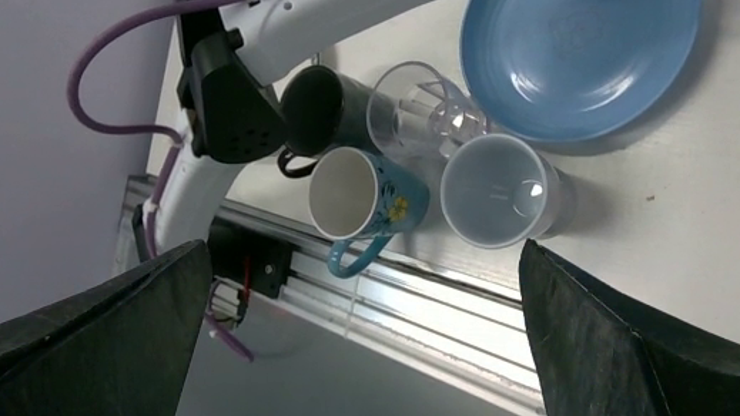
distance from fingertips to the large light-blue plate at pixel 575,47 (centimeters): 39.7
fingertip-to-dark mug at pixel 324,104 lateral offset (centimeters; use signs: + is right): -5.8
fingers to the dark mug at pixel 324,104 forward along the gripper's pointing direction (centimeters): 35.6
